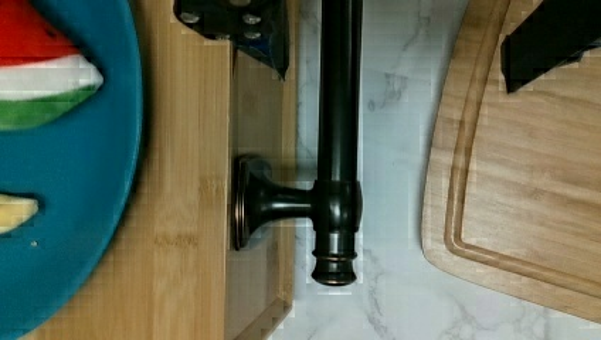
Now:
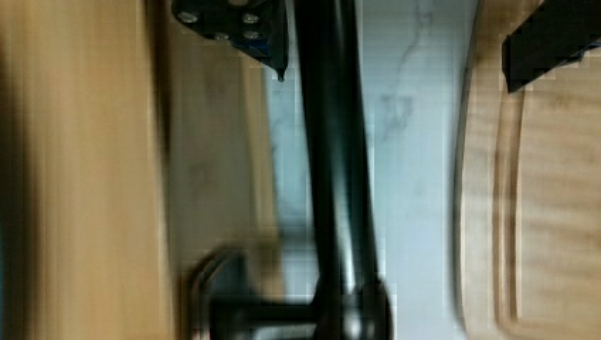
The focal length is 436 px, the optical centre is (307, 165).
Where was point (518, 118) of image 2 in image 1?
[480, 98]
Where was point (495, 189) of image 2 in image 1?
[456, 147]
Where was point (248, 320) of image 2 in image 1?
[268, 197]
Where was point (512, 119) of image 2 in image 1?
[475, 99]
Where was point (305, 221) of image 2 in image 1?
[317, 160]
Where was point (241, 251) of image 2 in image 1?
[266, 161]
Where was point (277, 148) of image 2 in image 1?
[301, 103]
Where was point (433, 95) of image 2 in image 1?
[422, 76]
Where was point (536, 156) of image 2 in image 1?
[489, 127]
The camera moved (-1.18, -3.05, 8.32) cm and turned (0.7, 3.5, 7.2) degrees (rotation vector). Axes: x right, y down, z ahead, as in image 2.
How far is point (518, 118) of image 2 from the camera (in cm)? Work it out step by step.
Match in image 1: (480, 98)
Lens distortion: small
Corrected for the turn = (480, 98) rotated by (-0.7, -3.5, -7.2) degrees = (441, 86)
Shift in x = 441 - 518 = -77 px
Pixels from centre = 441 - 307 = 134 px
Depth = (focal length × move right - pixels from centre × move ahead) / shift = (436 × (-1.18) - 134 × 8.32) / (-77) = (-514.48 - 1114.88) / (-77) = -1629.36 / (-77) = 21.2 cm
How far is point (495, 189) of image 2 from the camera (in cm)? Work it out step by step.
Match in image 1: (456, 147)
Lens distortion: small
Corrected for the turn = (456, 147) rotated by (-0.7, -3.5, -7.2) degrees = (424, 136)
Shift in x = 424 - 495 = -71 px
Pixels from centre = 424 - 307 = 117 px
Depth = (focal length × move right - pixels from centre × move ahead) / shift = (436 × (-1.18) - 117 × 8.32) / (-71) = (-514.48 - 973.44) / (-71) = -1487.92 / (-71) = 21.0 cm
